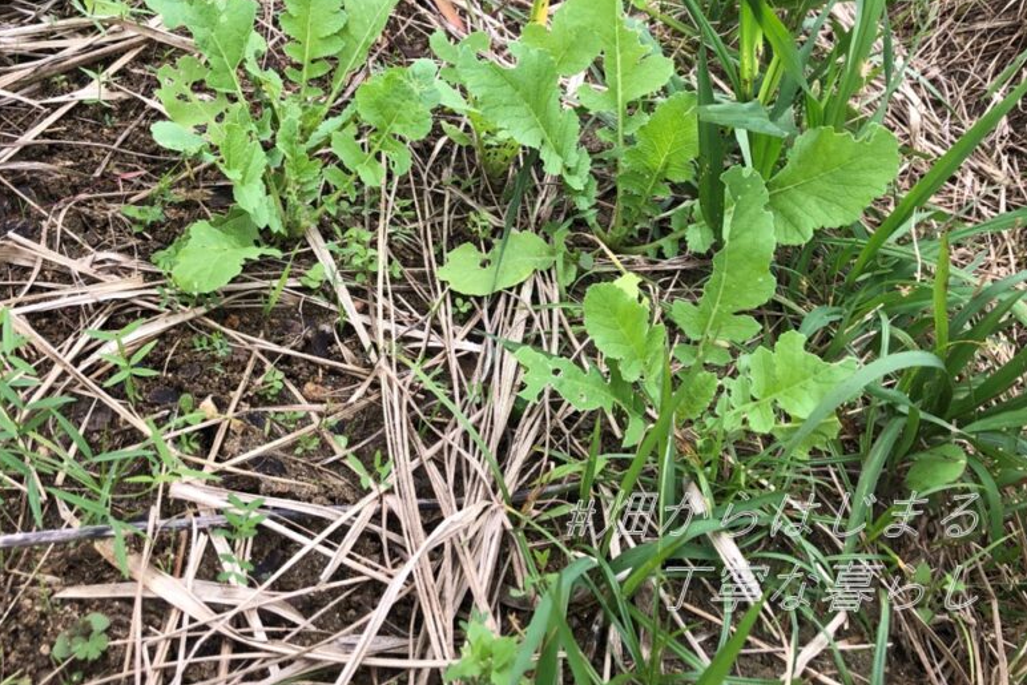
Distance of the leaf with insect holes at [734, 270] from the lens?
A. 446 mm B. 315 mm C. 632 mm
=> C. 632 mm
